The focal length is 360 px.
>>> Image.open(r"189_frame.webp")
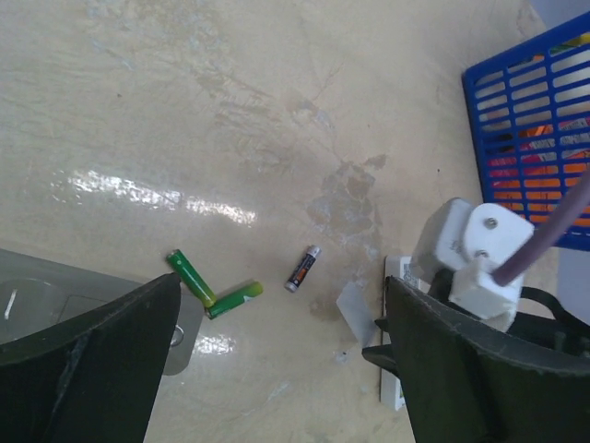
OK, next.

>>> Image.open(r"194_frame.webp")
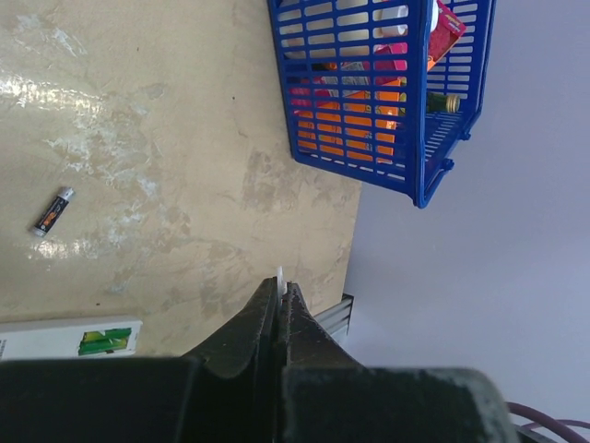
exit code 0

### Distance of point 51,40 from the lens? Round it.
26 cm

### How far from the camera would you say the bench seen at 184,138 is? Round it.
37 cm

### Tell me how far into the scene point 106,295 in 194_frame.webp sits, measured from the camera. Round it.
33 cm

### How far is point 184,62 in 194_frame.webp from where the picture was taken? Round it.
36 cm

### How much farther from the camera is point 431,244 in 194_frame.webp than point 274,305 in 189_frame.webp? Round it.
48 cm

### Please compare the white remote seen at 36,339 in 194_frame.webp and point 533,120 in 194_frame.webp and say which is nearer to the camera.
the white remote seen at 36,339 in 194_frame.webp

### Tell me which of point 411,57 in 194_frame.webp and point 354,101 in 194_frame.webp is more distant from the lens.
point 354,101 in 194_frame.webp

